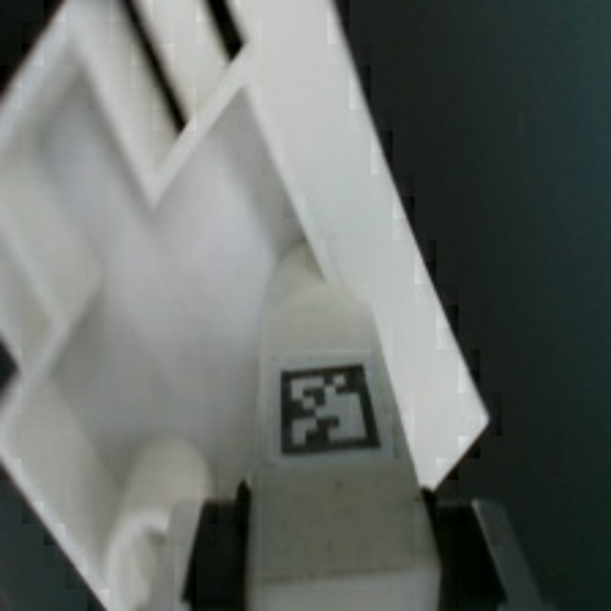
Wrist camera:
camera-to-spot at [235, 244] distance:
0.151 metres
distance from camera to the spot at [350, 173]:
0.124 metres
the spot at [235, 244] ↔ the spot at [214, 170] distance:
0.016 metres
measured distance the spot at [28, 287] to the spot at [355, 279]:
0.108 metres
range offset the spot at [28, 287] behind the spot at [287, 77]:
0.025 metres
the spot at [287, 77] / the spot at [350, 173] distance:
0.023 metres
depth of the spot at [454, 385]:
0.136 metres
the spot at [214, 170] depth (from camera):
0.146 metres
